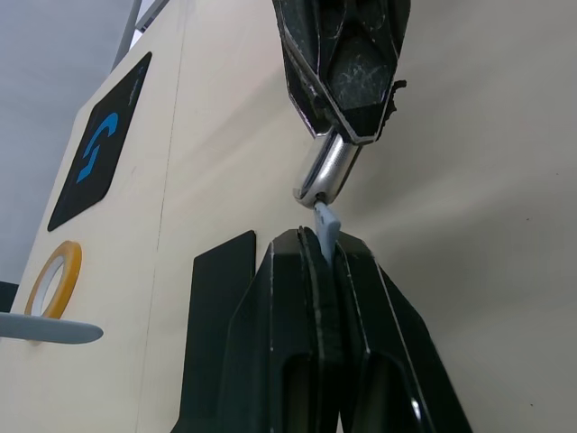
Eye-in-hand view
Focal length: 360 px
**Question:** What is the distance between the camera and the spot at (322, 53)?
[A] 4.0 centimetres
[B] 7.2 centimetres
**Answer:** [B]

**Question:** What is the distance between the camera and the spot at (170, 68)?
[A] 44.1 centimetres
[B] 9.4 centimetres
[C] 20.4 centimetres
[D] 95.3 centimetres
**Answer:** [A]

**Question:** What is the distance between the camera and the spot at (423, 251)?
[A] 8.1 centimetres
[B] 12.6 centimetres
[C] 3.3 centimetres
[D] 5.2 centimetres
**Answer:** [B]

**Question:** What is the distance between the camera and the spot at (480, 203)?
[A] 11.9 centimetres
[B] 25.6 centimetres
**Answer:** [A]

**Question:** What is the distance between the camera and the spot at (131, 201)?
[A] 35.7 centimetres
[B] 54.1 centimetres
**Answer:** [A]

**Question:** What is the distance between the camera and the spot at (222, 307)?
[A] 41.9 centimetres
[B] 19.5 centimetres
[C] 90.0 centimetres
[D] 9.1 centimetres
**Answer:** [B]

